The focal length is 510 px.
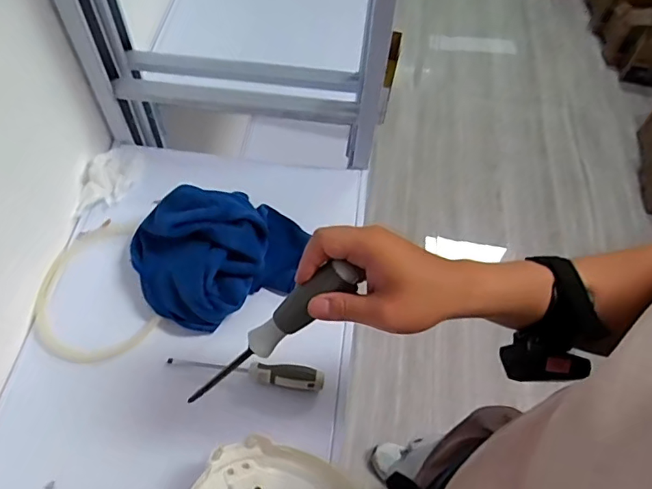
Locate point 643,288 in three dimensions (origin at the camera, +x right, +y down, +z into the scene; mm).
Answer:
(264, 37, 444)

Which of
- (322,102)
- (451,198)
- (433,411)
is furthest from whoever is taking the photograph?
(451,198)

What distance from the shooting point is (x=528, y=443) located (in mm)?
332

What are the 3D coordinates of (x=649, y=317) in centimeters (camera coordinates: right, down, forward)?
(18.6, 4.2, 30.8)

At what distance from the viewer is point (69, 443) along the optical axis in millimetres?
559

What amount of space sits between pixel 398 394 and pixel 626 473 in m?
1.302

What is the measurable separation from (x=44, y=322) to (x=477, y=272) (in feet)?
1.745

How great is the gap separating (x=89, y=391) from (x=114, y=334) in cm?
7.5

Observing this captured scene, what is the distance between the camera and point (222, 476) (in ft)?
1.667

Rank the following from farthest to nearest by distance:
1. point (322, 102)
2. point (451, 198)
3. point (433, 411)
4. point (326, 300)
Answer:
point (451, 198), point (433, 411), point (322, 102), point (326, 300)

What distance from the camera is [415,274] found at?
0.401m

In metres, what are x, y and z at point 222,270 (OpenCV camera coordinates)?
(-0.132, 0.033, 0.644)

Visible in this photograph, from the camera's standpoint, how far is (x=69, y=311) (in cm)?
64.7

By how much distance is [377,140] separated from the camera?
6.810 ft

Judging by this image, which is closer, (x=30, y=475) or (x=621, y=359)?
(x=621, y=359)

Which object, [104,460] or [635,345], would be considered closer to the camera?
[635,345]

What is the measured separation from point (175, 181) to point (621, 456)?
68.6 centimetres

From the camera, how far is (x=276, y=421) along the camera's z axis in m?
0.593

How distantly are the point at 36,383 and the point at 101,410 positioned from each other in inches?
3.50

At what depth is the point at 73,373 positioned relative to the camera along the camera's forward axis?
1.969ft

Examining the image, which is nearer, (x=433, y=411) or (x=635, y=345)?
(x=635, y=345)

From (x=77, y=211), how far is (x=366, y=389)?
1031mm

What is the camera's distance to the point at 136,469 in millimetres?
556
